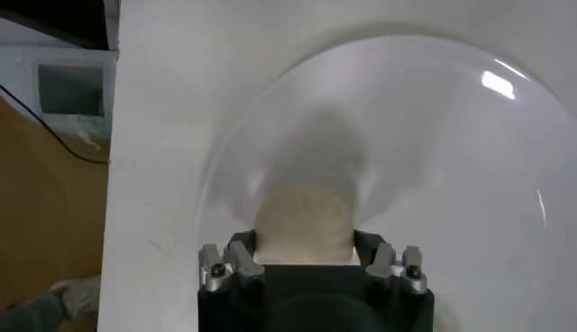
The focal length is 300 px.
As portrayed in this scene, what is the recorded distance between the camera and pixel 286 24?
0.247m

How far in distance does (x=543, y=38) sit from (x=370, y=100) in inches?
6.23

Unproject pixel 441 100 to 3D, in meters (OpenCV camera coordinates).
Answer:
(0.119, -0.053, 0.234)

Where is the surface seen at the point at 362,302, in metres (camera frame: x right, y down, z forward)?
(0.033, 0.064, 0.138)

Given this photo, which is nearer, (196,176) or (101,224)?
(196,176)

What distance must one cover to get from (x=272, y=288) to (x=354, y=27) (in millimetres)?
213

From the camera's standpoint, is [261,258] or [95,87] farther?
[95,87]

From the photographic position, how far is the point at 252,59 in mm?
248

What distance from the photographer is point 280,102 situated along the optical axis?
22.6cm

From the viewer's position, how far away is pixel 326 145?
24.0 centimetres

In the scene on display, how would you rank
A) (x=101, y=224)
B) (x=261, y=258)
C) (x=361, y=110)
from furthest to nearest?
1. (x=101, y=224)
2. (x=361, y=110)
3. (x=261, y=258)

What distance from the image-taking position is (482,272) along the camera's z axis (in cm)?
24.6

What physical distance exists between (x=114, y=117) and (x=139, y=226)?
96mm

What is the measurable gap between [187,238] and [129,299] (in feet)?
0.242

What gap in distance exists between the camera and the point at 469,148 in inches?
9.50

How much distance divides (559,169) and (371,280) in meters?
0.198

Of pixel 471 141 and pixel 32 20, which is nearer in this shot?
pixel 471 141

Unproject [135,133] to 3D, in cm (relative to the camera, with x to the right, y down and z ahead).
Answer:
(-13.3, -2.9, 25.1)

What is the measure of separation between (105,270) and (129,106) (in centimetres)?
14.1

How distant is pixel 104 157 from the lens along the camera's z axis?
0.896 meters

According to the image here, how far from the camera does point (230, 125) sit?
0.249m

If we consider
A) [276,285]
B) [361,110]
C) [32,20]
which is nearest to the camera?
[276,285]

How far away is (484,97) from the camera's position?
23.0 cm
